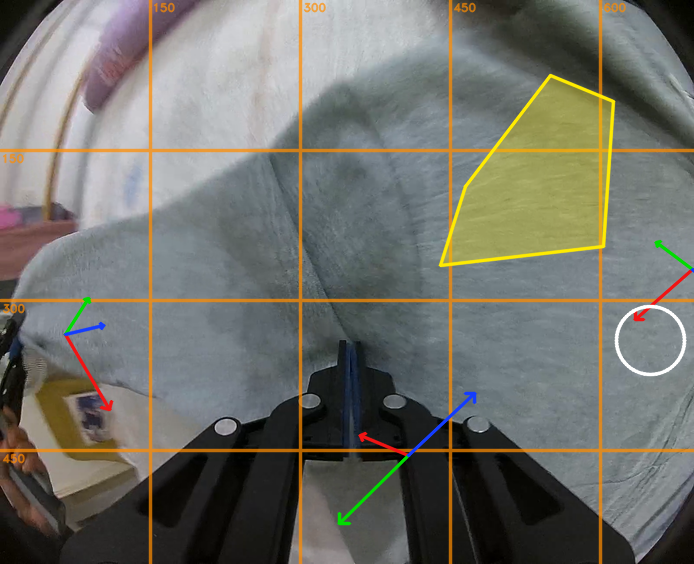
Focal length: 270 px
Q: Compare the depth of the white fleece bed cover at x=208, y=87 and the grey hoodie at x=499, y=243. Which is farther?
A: the white fleece bed cover
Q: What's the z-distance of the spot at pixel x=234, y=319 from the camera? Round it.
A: approximately 0.17 metres
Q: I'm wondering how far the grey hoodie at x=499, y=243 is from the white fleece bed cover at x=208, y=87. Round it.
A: approximately 0.28 metres
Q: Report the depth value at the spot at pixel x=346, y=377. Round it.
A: approximately 0.10 metres
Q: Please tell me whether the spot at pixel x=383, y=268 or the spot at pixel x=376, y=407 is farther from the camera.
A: the spot at pixel x=383, y=268
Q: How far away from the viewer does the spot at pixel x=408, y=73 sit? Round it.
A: approximately 0.12 metres
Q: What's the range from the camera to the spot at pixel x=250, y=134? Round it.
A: approximately 0.17 metres
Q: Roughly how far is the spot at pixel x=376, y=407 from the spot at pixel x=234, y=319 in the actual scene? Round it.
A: approximately 0.13 metres
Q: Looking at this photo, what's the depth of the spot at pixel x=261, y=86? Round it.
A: approximately 0.16 metres
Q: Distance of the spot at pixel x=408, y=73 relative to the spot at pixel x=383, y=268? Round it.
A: approximately 0.12 metres
